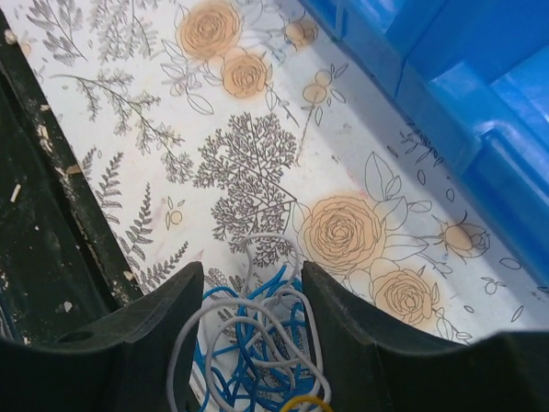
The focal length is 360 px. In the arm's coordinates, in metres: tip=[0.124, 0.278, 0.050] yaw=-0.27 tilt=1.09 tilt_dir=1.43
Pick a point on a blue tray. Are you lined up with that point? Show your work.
Blue tray: at (462, 64)
Going straight down, the gripper lands at: (270, 276)
Error right in the picture: about 0.080 m
Error up in the picture: about 0.068 m
Picture right, in the arm's axes = (cos(yaw), sin(yaw)) = (cos(-0.27), sin(-0.27)) = (0.964, -0.267)
Picture up, in the arm's axes = (-sin(yaw), cos(yaw)) = (0.267, 0.964)
Move = error right * picture right + error up * picture up = 0.080 * (0.964, -0.267) + 0.068 * (0.267, 0.964) = (0.095, 0.044) m
Target = tip + move = (0.124, 0.278) + (0.095, 0.044) = (0.219, 0.322) m
Distance to move = sqrt(0.095^2 + 0.044^2) = 0.105 m
Lined up (within 0.02 m)? 0.105 >= 0.02, so no
